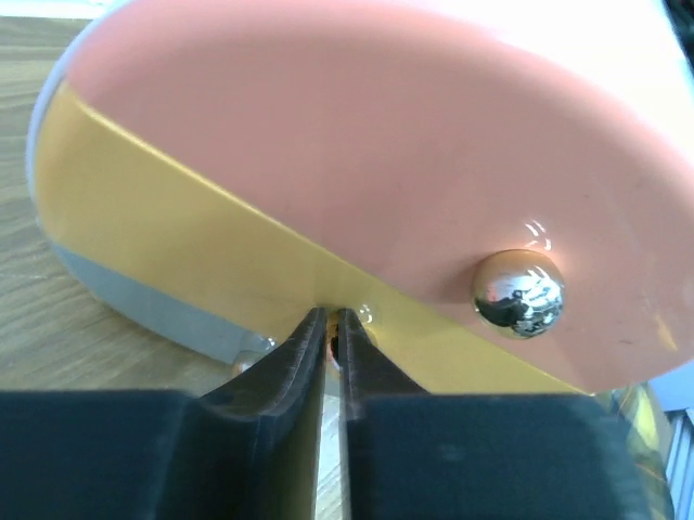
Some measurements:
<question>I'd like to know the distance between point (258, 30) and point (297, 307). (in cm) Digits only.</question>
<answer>9.1</answer>
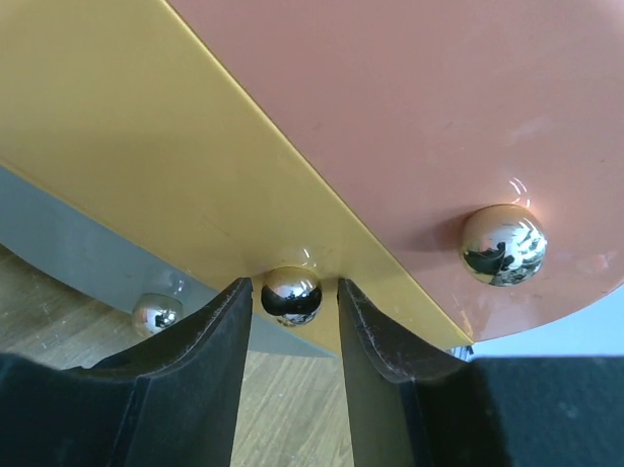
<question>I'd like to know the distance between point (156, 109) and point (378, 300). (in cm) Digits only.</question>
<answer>10.8</answer>
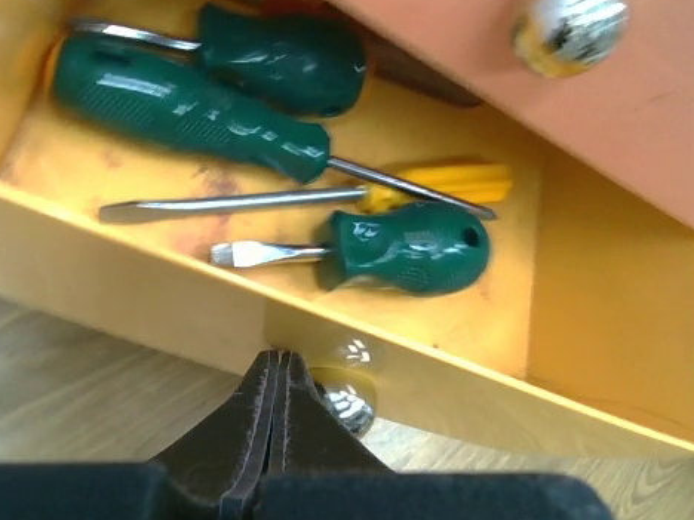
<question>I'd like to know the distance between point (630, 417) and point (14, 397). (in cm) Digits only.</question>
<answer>23.8</answer>
